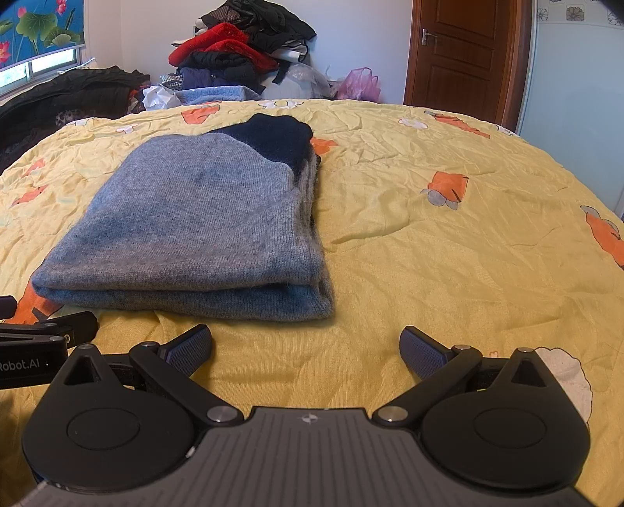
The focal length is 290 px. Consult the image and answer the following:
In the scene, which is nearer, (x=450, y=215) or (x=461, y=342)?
(x=461, y=342)

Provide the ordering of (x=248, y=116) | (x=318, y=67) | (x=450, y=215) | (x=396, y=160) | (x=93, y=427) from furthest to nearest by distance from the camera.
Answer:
(x=318, y=67) → (x=248, y=116) → (x=396, y=160) → (x=450, y=215) → (x=93, y=427)

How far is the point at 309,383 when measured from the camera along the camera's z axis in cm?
12.6

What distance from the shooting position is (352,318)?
0.155 m

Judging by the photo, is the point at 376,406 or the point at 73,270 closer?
the point at 376,406

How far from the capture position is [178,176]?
0.691 feet

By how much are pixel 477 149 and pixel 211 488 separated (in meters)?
0.542

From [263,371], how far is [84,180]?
384mm

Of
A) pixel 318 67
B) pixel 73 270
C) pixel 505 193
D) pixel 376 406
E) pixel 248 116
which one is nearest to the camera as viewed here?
pixel 376 406

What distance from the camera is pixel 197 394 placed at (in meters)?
0.063

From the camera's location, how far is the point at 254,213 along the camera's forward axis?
0.186m

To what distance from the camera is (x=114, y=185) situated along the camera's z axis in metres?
0.194

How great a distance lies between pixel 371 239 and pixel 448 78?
2377mm

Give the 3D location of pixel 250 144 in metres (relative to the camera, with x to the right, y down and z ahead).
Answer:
(-0.056, -0.112, 0.260)

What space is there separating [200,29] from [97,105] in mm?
1468

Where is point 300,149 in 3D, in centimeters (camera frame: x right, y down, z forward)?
(-0.7, -10.3, 25.5)

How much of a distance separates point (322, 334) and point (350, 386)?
0.105 feet

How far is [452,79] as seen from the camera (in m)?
1.769

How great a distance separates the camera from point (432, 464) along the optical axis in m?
0.041

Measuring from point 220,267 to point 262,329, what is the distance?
3.9 centimetres

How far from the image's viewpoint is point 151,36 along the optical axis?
177.2cm

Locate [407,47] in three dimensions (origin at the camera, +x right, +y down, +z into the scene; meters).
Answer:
(0.776, -1.666, 1.715)
